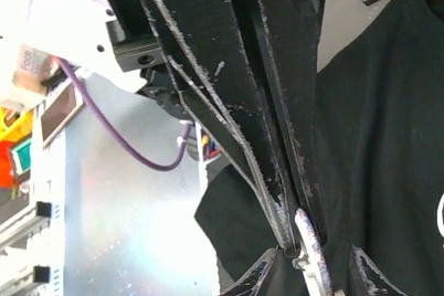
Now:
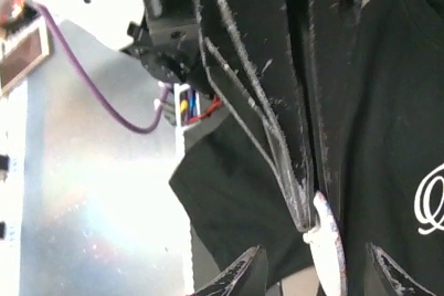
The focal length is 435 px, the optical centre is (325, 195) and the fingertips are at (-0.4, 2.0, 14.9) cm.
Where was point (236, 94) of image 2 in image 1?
[204, 110]
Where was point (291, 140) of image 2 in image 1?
[258, 152]
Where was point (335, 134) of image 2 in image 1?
[309, 140]
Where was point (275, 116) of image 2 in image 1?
[237, 125]
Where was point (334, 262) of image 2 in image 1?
[321, 287]
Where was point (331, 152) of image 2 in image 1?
[308, 162]
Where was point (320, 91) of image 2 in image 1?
[285, 92]
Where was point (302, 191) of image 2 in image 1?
[280, 209]
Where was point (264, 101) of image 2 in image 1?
[222, 109]
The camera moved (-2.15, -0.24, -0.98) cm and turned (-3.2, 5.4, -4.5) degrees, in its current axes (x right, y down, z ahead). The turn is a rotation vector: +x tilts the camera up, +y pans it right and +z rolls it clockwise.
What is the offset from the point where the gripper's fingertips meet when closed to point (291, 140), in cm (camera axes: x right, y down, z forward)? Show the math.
Same point in image 1: (258, 152)
Lens distortion: small
Corrected for the turn = (258, 152) rotated by (3.2, -5.4, 4.5) degrees = (219, 119)
Shift in x = 219 - 291 = -72 px
Pixels from centre = 219 - 325 = -106 px
Depth = (focal length * move right - pixels from centre * move ahead) / shift = (435 * (-2.15) - (-106) * (-0.98)) / (-72) = (-935.25 - 103.88) / (-72) = -1039.13 / (-72) = 14.4 cm
Right of the camera = (x - centre x) * depth / focal length = (291 - 325) * 14.4 / 435 = -1.1 cm
Down from the camera = (y - centre y) * depth / focal length = (140 - 195) * 14.4 / 435 = -1.8 cm
From the fingertips = (right, down, depth) - fingertips = (-1.1, -1.8, 14.4) - (-0.4, 2.0, 14.9) = (-0.7, -3.8, -0.5) cm
Would the fingertips close on that exact spot? no
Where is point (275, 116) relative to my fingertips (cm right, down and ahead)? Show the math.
Same point in image 1: (237, 125)
Lens distortion: small
Corrected for the turn = (237, 125) rotated by (3.2, -5.4, 4.5) degrees = (199, 89)
Shift in x = 199 - 275 = -76 px
Pixels from centre = 199 - 325 = -126 px
Depth = (focal length * move right - pixels from centre * move ahead) / shift = (435 * (-2.15) - (-126) * (-0.98)) / (-76) = (-935.25 - 123.48) / (-76) = -1058.73 / (-76) = 13.9 cm
Right of the camera = (x - centre x) * depth / focal length = (275 - 325) * 13.9 / 435 = -1.6 cm
Down from the camera = (y - centre y) * depth / focal length = (116 - 195) * 13.9 / 435 = -2.5 cm
From the fingertips = (right, down, depth) - fingertips = (-1.6, -2.5, 13.9) - (-0.4, 2.0, 14.9) = (-1.2, -4.5, -1.0) cm
Would the fingertips close on that exact spot? no
